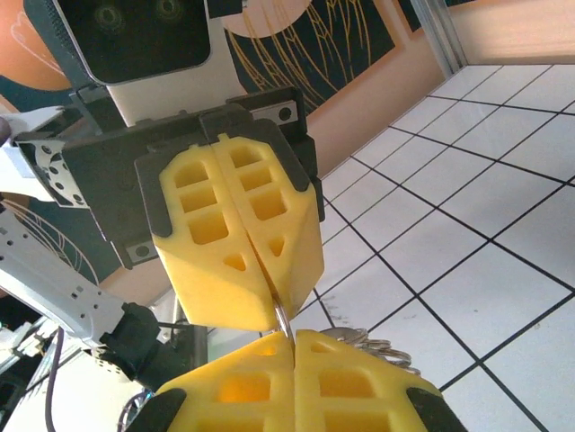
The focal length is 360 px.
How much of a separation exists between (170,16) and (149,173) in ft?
0.169

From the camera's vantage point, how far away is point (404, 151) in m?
0.628

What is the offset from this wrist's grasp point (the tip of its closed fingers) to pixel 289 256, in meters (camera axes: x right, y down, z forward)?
(-0.001, -0.024, 0.004)

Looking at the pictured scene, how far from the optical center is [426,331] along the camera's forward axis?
0.355 metres

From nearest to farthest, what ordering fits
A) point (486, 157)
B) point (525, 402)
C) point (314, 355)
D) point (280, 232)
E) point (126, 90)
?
point (314, 355) < point (280, 232) < point (126, 90) < point (525, 402) < point (486, 157)

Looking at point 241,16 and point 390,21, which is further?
point 390,21

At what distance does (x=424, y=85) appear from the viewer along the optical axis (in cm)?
78.1

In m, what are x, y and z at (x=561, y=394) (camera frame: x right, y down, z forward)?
(0.198, 0.126, 0.255)

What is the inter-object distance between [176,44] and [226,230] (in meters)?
0.068

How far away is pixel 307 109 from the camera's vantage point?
2.451 feet

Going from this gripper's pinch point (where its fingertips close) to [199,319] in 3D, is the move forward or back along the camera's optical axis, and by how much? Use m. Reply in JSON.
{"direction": "forward", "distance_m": 0.018}

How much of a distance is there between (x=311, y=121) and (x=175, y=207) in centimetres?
68.6

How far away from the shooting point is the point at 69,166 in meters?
0.129

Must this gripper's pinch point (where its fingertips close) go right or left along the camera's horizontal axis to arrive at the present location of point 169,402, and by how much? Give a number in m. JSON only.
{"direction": "left", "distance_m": 0.022}

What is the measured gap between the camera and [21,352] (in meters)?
1.161

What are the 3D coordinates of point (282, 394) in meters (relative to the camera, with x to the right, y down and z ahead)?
(-0.001, 0.031, 0.062)

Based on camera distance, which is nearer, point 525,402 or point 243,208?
point 243,208

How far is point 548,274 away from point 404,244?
166 millimetres

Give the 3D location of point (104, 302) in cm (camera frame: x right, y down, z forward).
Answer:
(-24.0, 10.9, 46.4)

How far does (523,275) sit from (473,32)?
557 millimetres

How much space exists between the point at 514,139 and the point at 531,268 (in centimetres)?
22.2

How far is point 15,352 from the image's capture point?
45.72 inches

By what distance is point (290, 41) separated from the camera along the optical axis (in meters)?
0.693

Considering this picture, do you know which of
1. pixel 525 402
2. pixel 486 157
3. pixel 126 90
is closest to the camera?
pixel 126 90

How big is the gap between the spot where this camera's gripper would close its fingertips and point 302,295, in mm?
16

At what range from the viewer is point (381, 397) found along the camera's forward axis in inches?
2.49

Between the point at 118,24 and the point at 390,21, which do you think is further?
the point at 390,21
